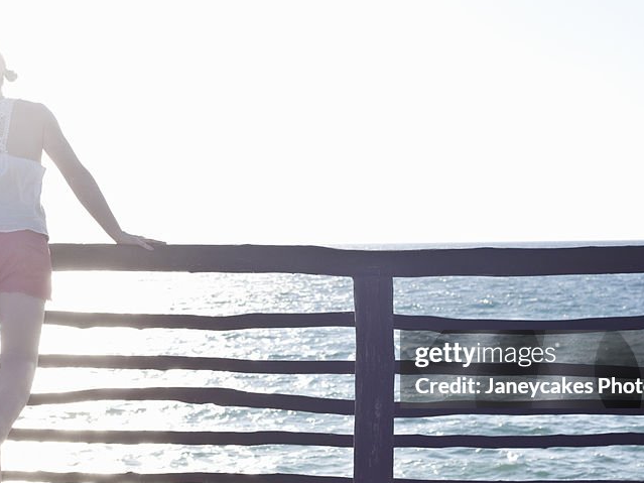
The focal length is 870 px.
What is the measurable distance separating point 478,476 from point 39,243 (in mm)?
10544

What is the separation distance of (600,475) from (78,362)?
1022cm

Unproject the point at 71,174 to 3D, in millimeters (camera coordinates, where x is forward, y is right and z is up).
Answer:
(3398, -989, 262)

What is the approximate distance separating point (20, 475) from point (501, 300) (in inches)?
1860

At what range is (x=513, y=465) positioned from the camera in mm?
13469

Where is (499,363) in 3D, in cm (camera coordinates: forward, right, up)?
(401, 82, -56)

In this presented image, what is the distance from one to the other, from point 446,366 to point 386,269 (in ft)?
2.38

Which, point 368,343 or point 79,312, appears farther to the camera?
point 79,312

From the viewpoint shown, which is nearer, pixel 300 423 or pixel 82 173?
pixel 82 173

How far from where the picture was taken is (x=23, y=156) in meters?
3.25

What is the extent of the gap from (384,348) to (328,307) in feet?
151

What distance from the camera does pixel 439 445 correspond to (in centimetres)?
369

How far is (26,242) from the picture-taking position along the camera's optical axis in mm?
3193

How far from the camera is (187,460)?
13.5 meters

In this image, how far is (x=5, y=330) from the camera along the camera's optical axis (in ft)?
10.4

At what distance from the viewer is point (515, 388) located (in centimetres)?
393

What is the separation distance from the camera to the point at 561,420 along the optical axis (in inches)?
615

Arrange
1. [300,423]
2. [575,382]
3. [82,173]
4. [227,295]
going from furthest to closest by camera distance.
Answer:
[227,295], [300,423], [575,382], [82,173]

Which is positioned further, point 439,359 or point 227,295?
point 227,295

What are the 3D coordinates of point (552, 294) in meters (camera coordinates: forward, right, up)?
(57.56, 15.21, -3.54)

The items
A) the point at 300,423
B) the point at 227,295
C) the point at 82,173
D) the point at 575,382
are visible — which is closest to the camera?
the point at 82,173

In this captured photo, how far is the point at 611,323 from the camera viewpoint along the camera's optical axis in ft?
12.3

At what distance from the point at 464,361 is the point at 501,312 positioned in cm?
3837
